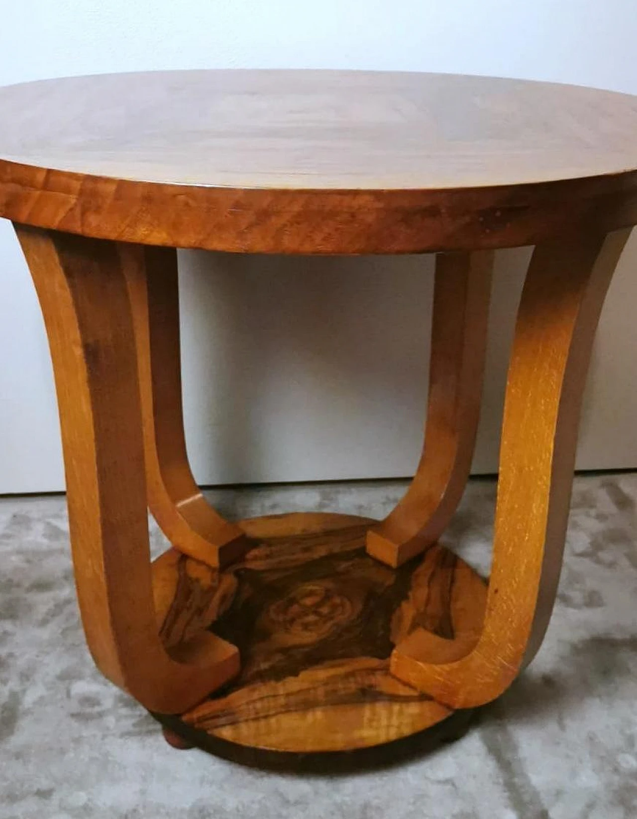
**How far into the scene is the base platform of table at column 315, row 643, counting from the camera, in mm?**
1237 mm

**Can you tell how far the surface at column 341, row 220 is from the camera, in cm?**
83.2 cm

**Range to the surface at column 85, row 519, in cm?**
102.1 cm

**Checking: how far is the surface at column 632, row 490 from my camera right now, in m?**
1.614 m

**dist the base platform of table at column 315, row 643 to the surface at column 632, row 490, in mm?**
567 mm

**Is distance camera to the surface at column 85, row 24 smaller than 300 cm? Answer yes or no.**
yes

